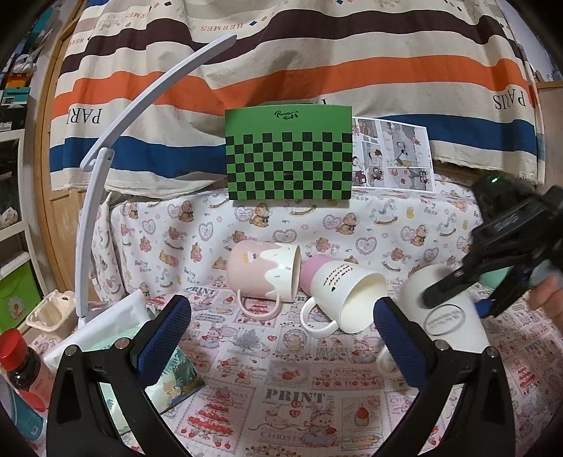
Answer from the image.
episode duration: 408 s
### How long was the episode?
408 s

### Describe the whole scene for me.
A table with a busy printed cloth holds several mugs lying on their sides, with a green and black checkered item and a comic-style sheet propped behind them. A striped cloth hangs across the back and a white lamp-like arm rises on the left. Black gripper fingers show at the bottom, and a hand holding a black device reaches in from the right.

### depth check: pixel column 277, row 85 vs the point near column 176, row 373, which is farther
pixel column 277, row 85

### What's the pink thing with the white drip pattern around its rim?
a mug

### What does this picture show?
A gripper's view of a cluttered table with tipped-over mugs on a patterned cloth, in front of a hanging striped cloth.

### Distance, the point near column 176, row 373 to the green checkerboard near column 288, row 158? In cm, please. Digits only.
27.1

